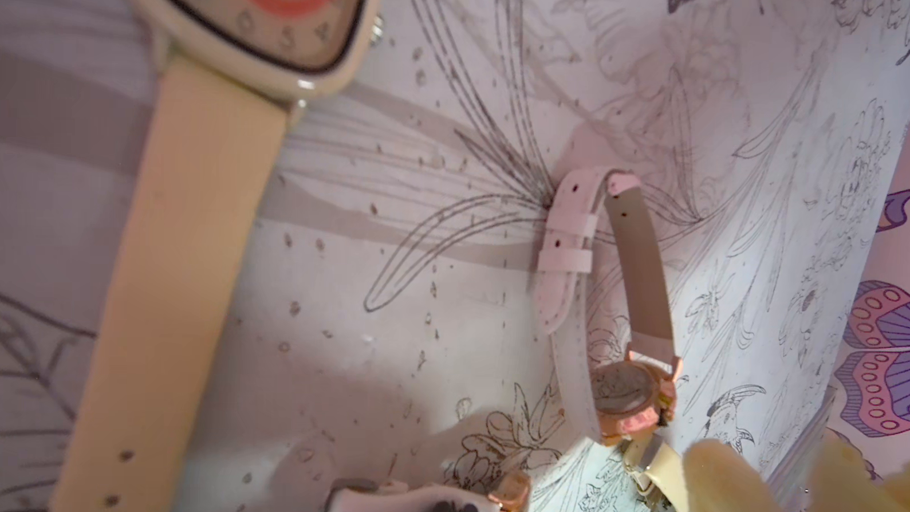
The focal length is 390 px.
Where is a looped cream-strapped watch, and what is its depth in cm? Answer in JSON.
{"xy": [618, 398], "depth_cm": 12.2}
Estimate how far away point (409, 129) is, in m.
0.08
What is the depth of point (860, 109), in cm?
24.8
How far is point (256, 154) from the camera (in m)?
0.06
